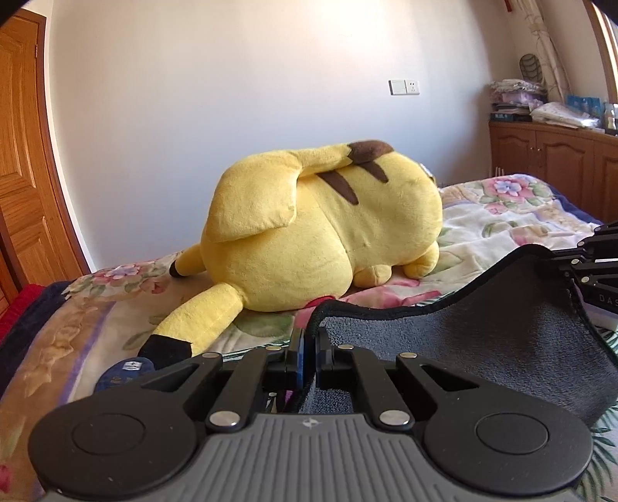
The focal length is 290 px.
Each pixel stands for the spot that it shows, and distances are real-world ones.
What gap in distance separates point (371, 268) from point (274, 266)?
0.474 ft

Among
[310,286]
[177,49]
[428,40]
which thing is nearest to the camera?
[310,286]

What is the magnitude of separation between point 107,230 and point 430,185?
1.555 m

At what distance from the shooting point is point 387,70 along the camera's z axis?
3.840 feet

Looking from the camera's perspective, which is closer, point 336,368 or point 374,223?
point 336,368

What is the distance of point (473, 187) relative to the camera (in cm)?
71.6

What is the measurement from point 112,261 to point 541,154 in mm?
2381

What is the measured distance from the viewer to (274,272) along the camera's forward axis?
36.3 cm

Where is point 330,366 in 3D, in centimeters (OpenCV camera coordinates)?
(0.6, 3.6, 10.0)

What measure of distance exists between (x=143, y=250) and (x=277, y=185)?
4.345 feet

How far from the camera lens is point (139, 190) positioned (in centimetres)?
122.4

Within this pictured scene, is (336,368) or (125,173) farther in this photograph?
(125,173)

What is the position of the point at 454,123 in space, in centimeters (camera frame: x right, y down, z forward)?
(79.7, -81.0, 132.5)

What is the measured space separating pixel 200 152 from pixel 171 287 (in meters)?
0.942

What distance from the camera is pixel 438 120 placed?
1.310 m

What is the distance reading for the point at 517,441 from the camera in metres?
0.043

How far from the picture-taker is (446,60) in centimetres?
116.0

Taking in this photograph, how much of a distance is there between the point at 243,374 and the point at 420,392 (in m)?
0.053

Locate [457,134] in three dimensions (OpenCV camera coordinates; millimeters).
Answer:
(828, -756, 1356)

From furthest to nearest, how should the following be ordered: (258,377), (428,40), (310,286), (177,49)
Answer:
(428,40) > (177,49) > (310,286) > (258,377)

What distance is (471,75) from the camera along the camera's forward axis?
3.947 feet

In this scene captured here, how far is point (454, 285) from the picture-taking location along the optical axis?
0.377m

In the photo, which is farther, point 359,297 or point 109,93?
point 109,93
